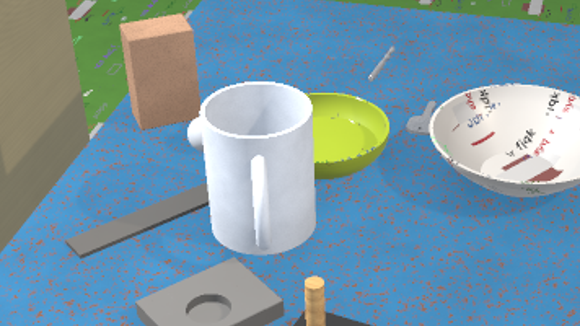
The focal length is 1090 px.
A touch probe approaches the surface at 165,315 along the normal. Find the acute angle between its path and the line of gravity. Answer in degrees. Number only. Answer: 1
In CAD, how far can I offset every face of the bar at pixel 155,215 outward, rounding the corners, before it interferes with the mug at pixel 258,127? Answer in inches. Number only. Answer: 0.3
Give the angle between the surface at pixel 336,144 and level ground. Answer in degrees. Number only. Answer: 0
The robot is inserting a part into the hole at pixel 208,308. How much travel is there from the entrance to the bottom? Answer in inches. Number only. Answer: 0.3
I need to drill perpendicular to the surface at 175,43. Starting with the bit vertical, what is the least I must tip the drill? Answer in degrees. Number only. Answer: 90
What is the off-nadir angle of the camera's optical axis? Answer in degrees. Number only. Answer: 57
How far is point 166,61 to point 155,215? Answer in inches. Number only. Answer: 5.6
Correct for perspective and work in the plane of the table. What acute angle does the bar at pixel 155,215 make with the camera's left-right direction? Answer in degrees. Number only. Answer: 35
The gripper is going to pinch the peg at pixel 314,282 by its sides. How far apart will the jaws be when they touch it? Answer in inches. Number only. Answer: 0.4
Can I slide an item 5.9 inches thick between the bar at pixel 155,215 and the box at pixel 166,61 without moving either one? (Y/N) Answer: N
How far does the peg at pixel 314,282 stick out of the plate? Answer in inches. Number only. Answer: 2.6
